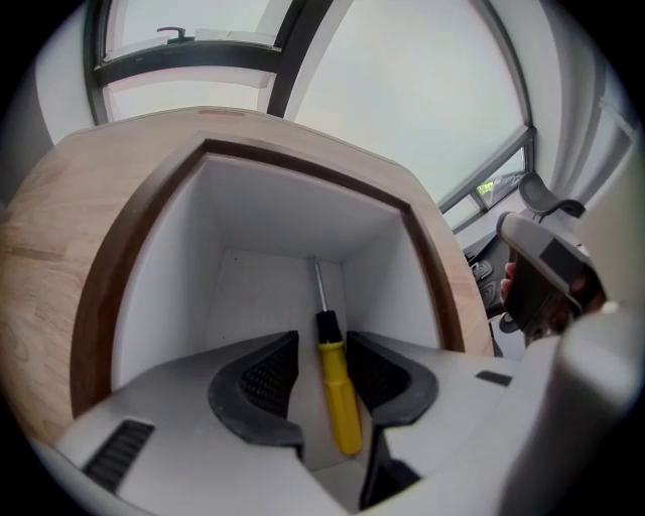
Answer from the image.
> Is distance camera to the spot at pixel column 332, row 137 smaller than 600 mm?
Yes
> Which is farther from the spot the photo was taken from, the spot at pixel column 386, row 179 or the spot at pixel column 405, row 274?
The spot at pixel column 386, row 179
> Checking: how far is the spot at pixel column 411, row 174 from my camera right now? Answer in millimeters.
Roughly 500 mm
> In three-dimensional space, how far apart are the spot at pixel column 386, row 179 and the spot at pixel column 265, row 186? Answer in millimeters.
Roughly 381 mm
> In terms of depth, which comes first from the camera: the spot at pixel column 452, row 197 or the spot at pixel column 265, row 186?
The spot at pixel column 265, row 186
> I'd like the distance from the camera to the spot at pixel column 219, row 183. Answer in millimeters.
Roughly 59 mm
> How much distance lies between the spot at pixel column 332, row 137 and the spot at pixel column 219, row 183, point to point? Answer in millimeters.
Roughly 420 mm
